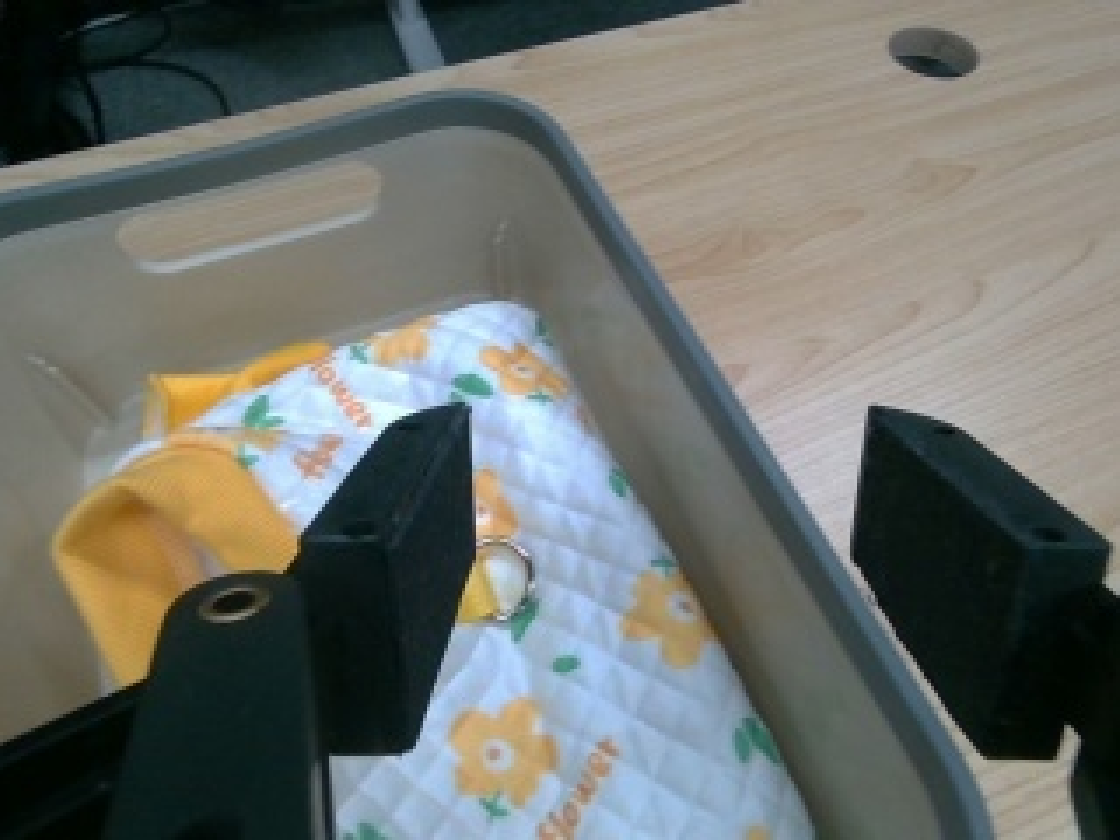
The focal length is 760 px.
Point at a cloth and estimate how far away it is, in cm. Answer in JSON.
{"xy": [596, 736], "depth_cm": 19.3}
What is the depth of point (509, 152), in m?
0.252
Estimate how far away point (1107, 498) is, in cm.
26.9
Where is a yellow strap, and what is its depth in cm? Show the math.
Position in the image: (180, 502)
Edges: (82, 609), (253, 481)
Size in pixels = √((253 − 82)² + (609 − 481)²) = 214 px
Physical size ≈ 5.0 cm
Distance from the camera = focal length × physical size / size in pixels = 760 × 5.0 / 214 = 17.8 cm
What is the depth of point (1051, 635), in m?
0.071
